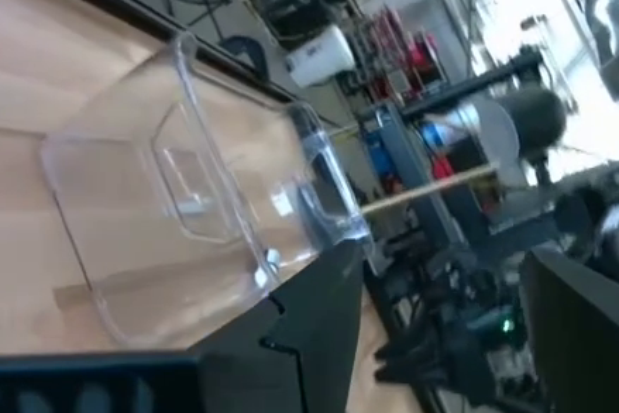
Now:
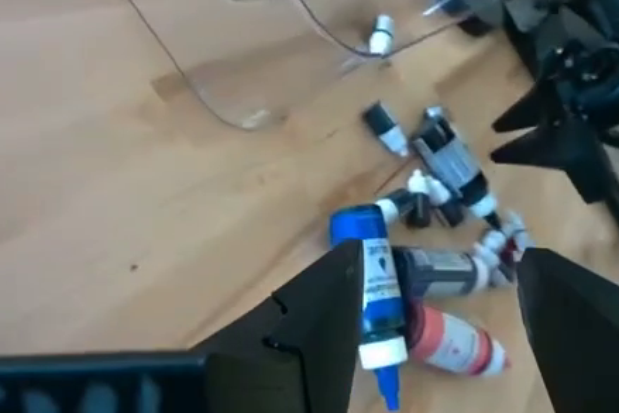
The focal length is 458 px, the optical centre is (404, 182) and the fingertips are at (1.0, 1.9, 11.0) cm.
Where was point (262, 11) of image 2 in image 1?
[187, 233]
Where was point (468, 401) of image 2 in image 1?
out of view
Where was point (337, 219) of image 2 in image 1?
out of view
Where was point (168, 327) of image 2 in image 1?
out of view
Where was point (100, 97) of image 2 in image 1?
[2, 302]
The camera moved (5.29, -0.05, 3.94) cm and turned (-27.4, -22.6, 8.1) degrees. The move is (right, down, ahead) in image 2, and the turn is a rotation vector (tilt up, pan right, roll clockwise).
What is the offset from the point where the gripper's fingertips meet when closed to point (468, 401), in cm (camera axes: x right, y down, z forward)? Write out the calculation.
In image 1: out of view, so can't triangulate
Depth ~ 28.1 cm
Right of the camera = (x - centre x) * depth / focal length = (468 - 404) * 28.1 / 458 = 3.9 cm
Down from the camera = (y - centre y) * depth / focal length = (401 - 182) * 28.1 / 458 = 13.4 cm
Offset = (right, down, depth) - fingertips = (3.9, 13.4, 28.1) - (1.0, 1.9, 11.0) = (2.9, 11.5, 17.1) cm
Between the fingers? no
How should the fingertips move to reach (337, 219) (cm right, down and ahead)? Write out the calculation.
In image 1: out of view, so can't triangulate
Depth ~ 25.0 cm
Right of the camera = (x - centre x) * depth / focal length = (337 - 404) * 25.0 / 458 = -3.7 cm
Down from the camera = (y - centre y) * depth / focal length = (219 - 182) * 25.0 / 458 = 2.0 cm
Offset = (right, down, depth) - fingertips = (-3.7, 2.0, 25.0) - (1.0, 1.9, 11.0) = (-4.7, 0.1, 14.0) cm
Between the fingers? no
